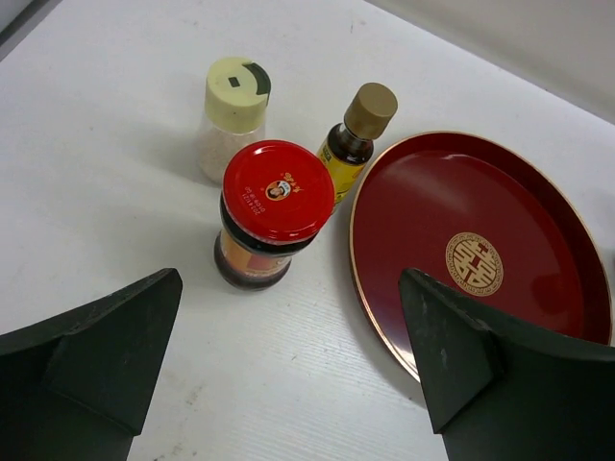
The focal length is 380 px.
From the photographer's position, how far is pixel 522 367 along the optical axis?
0.222 feet

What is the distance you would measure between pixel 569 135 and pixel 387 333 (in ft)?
1.38

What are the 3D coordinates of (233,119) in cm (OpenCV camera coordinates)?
(-5.0, -8.6, 27.7)

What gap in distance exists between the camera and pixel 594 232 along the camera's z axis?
46.4 centimetres

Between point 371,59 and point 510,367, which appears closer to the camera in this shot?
point 510,367

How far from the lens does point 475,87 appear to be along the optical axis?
507mm

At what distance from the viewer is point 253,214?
20.5 cm

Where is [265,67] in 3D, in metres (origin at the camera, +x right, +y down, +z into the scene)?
(-0.040, -0.192, 0.425)

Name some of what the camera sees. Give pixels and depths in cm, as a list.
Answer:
- brown cap (372, 109): 23.5 cm
- cream-capped shaker (235, 107): 26.6 cm
- red-capped jar (277, 192): 21.5 cm

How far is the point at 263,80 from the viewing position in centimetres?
27.9

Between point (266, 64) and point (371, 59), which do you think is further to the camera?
point (371, 59)

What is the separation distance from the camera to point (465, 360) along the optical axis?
3.59 inches

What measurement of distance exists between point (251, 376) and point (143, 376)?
197mm

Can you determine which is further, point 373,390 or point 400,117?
point 400,117

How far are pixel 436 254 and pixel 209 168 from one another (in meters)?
0.24

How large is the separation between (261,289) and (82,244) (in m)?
0.15

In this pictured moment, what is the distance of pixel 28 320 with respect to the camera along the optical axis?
0.28m

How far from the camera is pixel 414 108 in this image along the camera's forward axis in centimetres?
46.2
